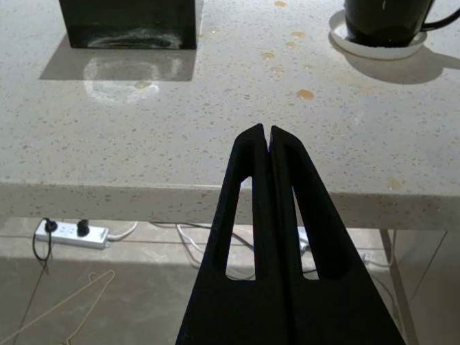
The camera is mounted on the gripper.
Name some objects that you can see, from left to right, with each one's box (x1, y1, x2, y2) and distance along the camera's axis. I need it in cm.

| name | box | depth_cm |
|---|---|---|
| white power strip | [35, 220, 110, 250] | 133.3 |
| white coaster | [330, 21, 427, 60] | 47.9 |

